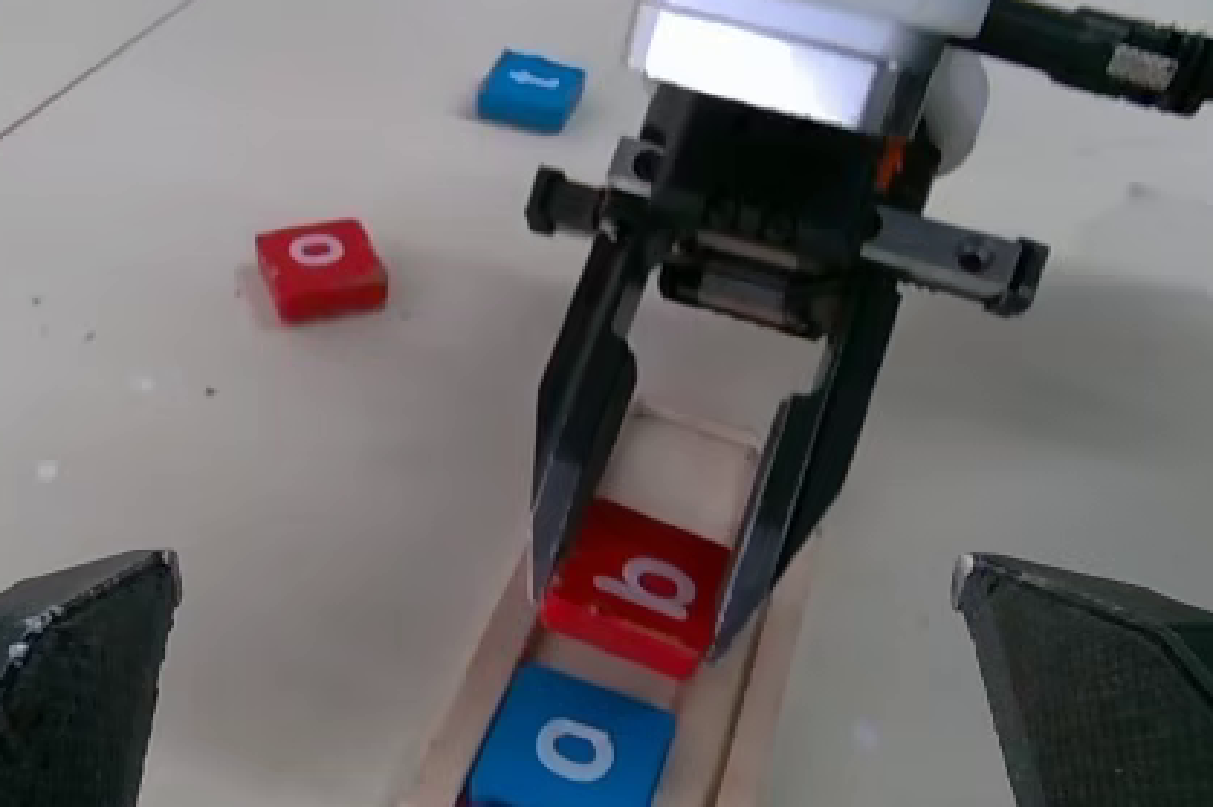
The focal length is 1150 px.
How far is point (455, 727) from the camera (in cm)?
21.0
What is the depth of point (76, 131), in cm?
33.9
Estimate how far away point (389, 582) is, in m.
0.233
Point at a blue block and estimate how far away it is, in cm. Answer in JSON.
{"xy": [571, 753], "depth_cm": 20.6}
